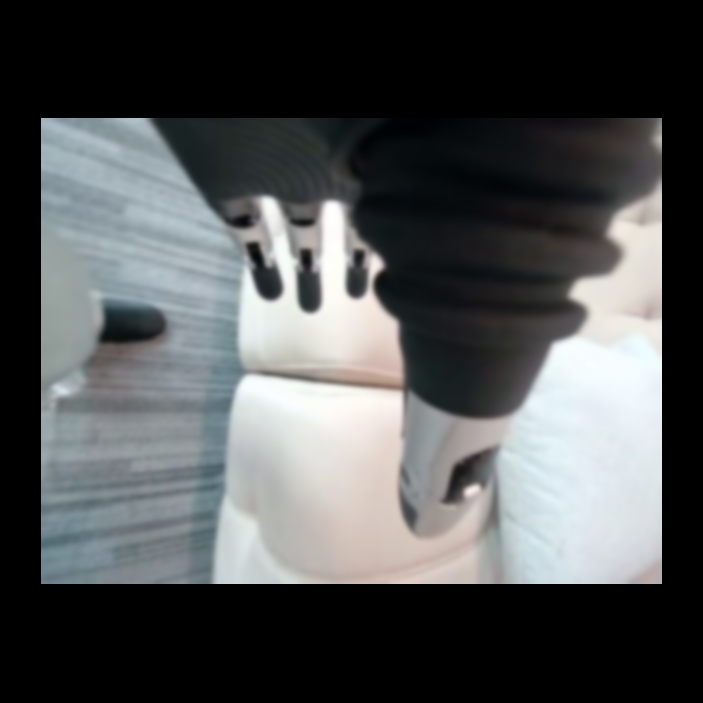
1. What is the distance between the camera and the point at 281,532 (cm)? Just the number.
32.6
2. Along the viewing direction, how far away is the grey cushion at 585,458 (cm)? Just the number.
33.0
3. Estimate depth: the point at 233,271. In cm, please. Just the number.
60.4
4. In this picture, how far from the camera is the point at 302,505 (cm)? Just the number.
31.1
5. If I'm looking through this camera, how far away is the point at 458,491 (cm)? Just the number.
8.4
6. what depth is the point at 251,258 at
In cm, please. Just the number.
15.4
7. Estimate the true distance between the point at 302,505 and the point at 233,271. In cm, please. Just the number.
48.7
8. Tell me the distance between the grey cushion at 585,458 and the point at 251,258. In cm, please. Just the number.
39.5
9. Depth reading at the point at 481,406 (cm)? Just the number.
6.6
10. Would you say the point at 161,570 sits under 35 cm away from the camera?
No.
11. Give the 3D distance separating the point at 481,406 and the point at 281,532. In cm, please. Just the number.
33.8
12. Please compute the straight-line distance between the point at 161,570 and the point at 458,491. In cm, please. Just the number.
66.5
